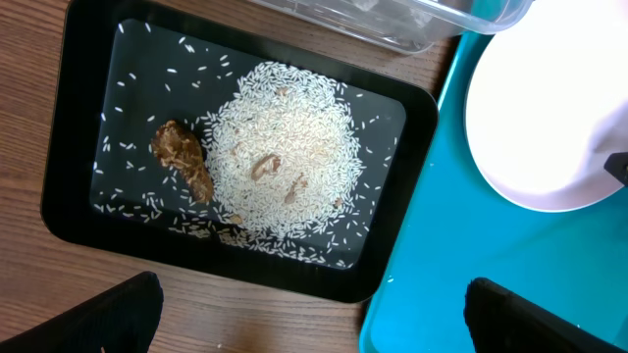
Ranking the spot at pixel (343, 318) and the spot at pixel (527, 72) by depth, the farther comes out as the spot at pixel (343, 318).
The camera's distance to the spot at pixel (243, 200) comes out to 281 millimetres.
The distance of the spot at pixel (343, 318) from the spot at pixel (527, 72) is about 284 millimetres.
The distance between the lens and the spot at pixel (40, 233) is 278 millimetres.
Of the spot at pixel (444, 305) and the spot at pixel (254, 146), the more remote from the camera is the spot at pixel (444, 305).
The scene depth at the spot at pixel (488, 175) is 284 millimetres.
